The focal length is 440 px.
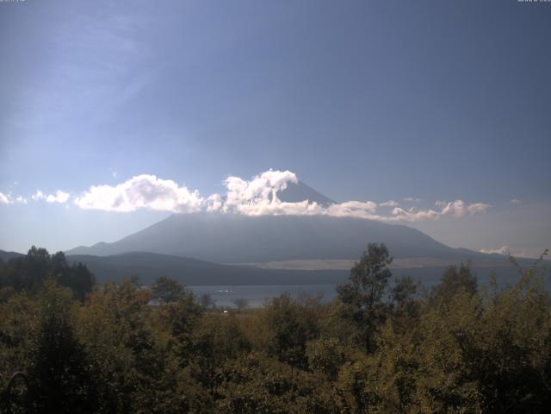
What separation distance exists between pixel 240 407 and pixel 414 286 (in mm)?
19520

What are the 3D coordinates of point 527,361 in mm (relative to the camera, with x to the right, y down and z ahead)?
(5162, 3168, 8977)

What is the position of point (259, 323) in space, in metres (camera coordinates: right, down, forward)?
(-1.05, 7.72, 28.97)

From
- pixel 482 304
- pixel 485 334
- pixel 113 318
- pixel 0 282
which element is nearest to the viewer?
pixel 485 334

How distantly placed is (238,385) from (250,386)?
0.89 ft

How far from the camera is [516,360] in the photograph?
8961 mm

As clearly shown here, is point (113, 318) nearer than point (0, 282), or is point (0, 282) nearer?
point (113, 318)

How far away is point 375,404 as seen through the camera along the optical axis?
9078 mm

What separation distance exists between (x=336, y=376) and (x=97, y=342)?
6185 mm

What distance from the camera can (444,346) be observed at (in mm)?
9141

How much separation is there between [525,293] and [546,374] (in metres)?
2.12

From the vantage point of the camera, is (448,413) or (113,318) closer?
(448,413)

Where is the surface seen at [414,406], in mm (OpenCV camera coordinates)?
(2534, 3632, 7980)

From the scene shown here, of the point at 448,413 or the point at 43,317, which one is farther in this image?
the point at 43,317

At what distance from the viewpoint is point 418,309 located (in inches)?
1062

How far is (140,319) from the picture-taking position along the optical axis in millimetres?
17188

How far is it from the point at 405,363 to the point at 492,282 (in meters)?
3.45

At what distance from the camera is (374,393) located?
352 inches

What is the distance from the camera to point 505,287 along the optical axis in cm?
1109

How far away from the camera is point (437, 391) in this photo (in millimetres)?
8359

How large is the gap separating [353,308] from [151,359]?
49.1 ft

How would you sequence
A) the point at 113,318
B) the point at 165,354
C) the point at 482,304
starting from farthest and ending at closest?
the point at 113,318 > the point at 165,354 > the point at 482,304

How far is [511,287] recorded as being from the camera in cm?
1114
